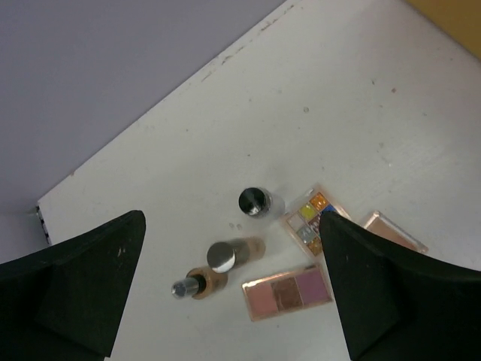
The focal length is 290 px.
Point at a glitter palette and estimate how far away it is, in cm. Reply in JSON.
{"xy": [301, 221], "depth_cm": 36.6}
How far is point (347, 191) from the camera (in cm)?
35.6
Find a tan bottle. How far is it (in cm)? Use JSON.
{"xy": [201, 282], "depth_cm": 33.3}
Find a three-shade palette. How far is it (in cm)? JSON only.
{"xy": [276, 295], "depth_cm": 36.1}
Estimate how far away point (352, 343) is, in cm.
10.5
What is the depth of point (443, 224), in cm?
31.9
